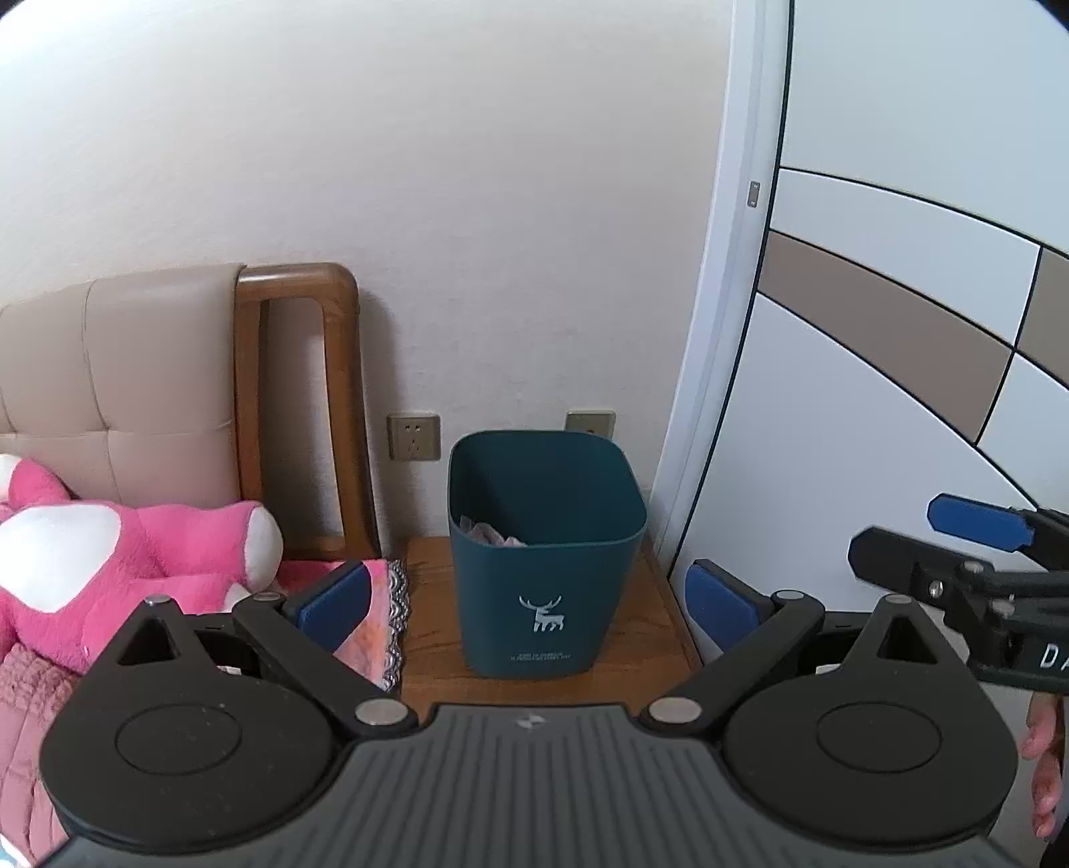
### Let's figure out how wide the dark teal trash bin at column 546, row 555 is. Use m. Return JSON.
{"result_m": 0.189}

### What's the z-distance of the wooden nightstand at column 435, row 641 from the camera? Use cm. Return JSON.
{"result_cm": 66.1}

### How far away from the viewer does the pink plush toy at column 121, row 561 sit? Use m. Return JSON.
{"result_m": 0.444}

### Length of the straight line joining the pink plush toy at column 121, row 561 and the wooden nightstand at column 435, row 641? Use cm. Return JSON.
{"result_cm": 44.4}

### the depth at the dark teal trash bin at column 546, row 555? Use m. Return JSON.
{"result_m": 0.466}

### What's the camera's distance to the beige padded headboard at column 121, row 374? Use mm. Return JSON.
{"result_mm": 490}

